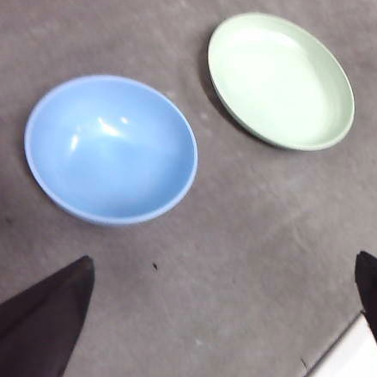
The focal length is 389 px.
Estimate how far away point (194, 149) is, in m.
0.352
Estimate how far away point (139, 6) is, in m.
0.479
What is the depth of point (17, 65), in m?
0.383
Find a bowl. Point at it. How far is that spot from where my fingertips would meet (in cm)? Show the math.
Where the fingertips would meet: pixel (229, 264), depth ≈ 12.3 cm
Bowl: pixel (112, 147), depth ≈ 36.8 cm
Ahead = object depth − fingertip depth = 36.8 − 12.3 = 24.5 cm
Right of the fingertips ≈ -10.9 cm
Down from the fingertips ≈ -5.2 cm
Distance = √(ahead² + right² + down²) = √(24.5² + (-10.9)² + (-5.2)²) = 27.3 cm
